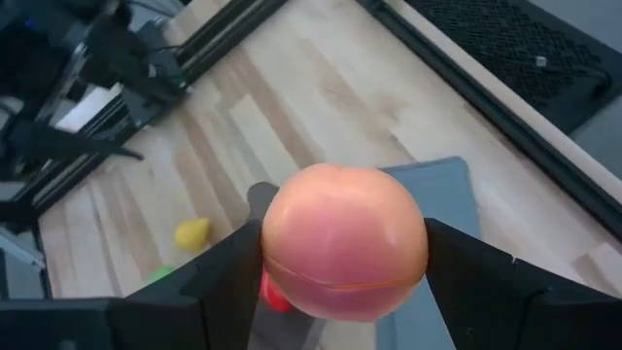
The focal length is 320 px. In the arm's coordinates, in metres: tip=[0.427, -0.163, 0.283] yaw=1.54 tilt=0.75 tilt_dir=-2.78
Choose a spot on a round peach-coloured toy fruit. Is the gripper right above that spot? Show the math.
Round peach-coloured toy fruit: pixel (344, 255)
Going straight down, the gripper lands at: (342, 229)
Offset right in the picture: about 0.006 m
Offset up in the picture: about -0.011 m
Picture right, in the arm's axes = (cos(yaw), sin(yaw)) = (cos(1.54), sin(1.54)) = (0.031, 1.000)
Picture up, in the arm's axes = (-sin(yaw), cos(yaw)) = (-1.000, 0.031)
Move = offset right * picture right + offset up * picture up = 0.006 * (0.031, 1.000) + (-0.011) * (-1.000, 0.031) = (0.011, 0.006) m
Goal = tip + move = (0.427, -0.163) + (0.011, 0.006) = (0.438, -0.157) m
Distance to move = sqrt(0.011^2 + 0.006^2) = 0.013 m
Lined up (within 0.02 m)? 0.013 < 0.02, so yes
